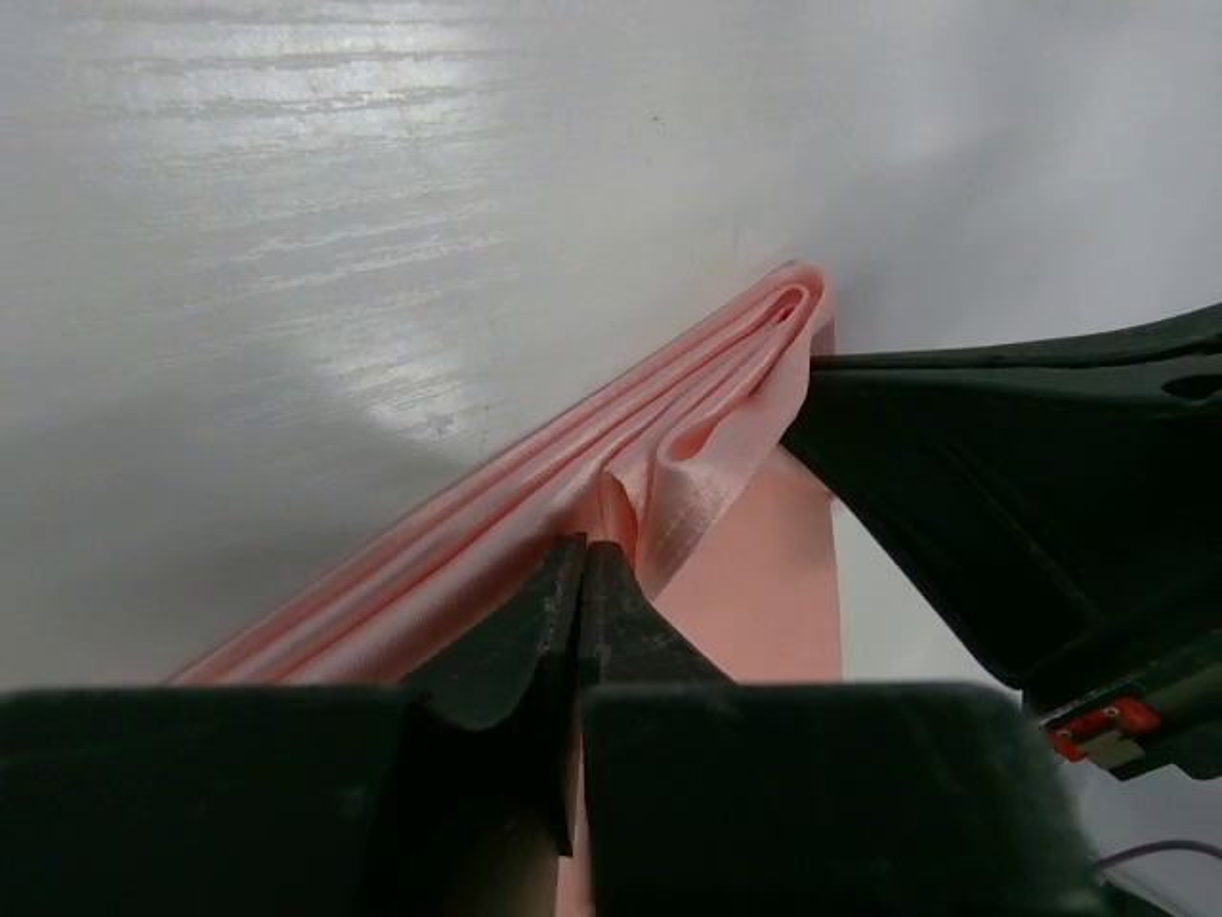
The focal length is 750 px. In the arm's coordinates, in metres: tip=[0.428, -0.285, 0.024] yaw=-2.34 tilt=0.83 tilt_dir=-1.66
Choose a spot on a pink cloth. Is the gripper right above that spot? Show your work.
Pink cloth: at (646, 463)
Going straight down, the gripper lands at: (558, 533)
Gap right in the picture ≈ 0.013 m
Gap up in the picture ≈ 0.015 m
Picture right, in the arm's axes = (cos(yaw), sin(yaw)) = (cos(-2.34), sin(-2.34)) = (-0.696, -0.718)
Picture up, in the arm's axes = (-sin(yaw), cos(yaw)) = (0.718, -0.696)
Move = gap right * picture right + gap up * picture up = 0.013 * (-0.696, -0.718) + 0.015 * (0.718, -0.696) = (0.002, -0.020) m
Target = tip + move = (0.428, -0.285) + (0.002, -0.020) = (0.430, -0.305) m
Length of the move = sqrt(0.002^2 + (-0.020)^2) = 0.02010 m
Lined up (within 0.02 m)? 0.02010 >= 0.02, so no
